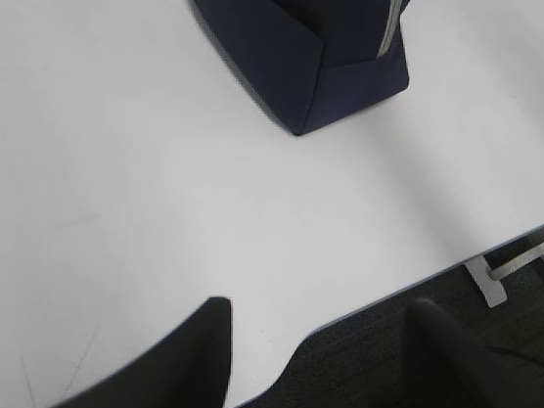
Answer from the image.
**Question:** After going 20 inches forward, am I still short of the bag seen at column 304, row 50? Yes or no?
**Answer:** No

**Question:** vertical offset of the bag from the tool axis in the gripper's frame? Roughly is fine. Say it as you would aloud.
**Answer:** Two inches up

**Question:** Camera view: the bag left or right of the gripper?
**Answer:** Left

